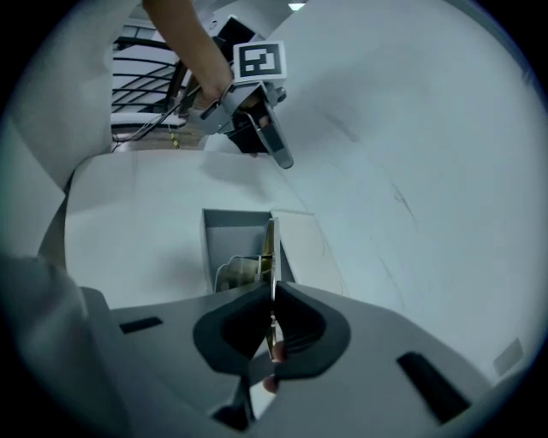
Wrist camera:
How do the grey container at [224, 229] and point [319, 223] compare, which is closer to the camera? The grey container at [224, 229]
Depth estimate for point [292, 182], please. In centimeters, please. Approximately 50.6 centimeters
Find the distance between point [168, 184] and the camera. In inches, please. Approximately 8.2 inches
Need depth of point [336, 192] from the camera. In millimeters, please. Approximately 416 millimeters
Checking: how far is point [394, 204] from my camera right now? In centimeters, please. Approximately 31.2 centimeters
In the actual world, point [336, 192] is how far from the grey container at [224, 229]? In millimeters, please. Approximately 372 millimeters
